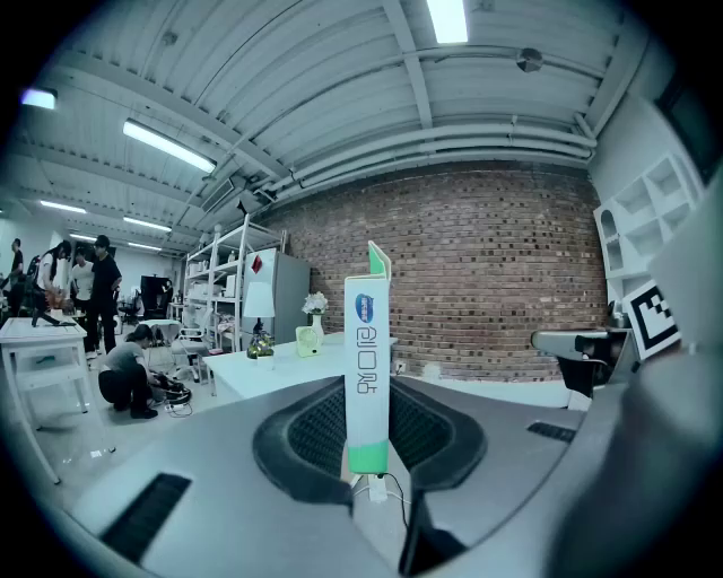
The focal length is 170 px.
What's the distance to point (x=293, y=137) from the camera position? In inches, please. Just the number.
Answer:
61.3
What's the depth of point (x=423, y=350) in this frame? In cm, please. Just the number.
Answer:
148.9
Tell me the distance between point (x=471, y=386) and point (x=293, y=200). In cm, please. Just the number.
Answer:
321.4
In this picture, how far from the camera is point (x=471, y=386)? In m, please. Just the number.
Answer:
1.245
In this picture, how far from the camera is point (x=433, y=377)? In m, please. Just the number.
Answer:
1.430
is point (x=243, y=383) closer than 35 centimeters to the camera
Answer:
no
